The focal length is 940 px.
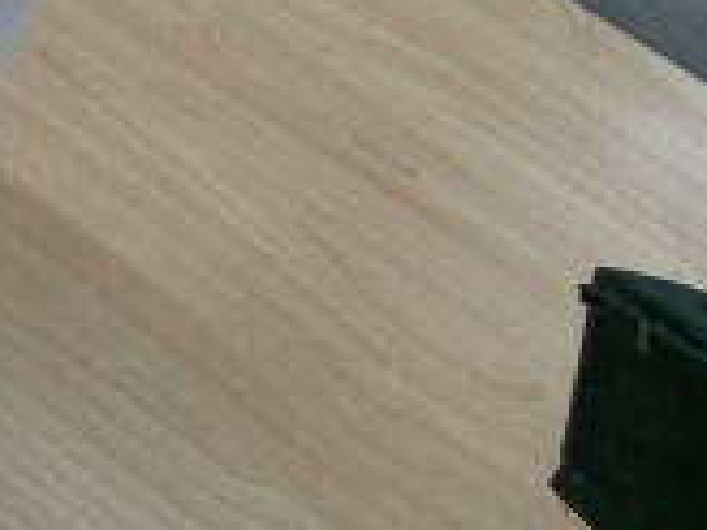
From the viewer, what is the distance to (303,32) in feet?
1.301

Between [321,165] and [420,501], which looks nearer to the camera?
[420,501]

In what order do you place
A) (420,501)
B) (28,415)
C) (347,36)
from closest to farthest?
(28,415) → (420,501) → (347,36)

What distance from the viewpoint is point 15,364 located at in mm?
257

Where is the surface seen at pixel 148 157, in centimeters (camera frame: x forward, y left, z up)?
(32.3, 7.2, 3.8)

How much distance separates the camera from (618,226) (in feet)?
1.347

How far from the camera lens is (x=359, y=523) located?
0.922ft

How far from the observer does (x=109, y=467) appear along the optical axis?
0.254 meters

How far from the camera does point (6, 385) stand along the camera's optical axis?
0.252 metres

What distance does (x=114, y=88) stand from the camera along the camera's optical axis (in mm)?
333

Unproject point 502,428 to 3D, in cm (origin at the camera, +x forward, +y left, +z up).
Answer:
(32.5, -4.6, -5.3)

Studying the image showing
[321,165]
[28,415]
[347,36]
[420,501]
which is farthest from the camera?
[347,36]

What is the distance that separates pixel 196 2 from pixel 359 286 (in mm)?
140

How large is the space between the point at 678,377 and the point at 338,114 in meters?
0.299

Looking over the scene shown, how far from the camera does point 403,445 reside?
0.995 feet

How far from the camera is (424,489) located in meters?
0.298

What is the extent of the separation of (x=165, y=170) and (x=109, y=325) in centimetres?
6.8

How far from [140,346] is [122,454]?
0.118 ft

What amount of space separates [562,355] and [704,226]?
0.118 m

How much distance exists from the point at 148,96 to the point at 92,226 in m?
0.066

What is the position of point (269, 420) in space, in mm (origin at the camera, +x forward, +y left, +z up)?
(286, 26, -47)

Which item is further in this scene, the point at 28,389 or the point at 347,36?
the point at 347,36
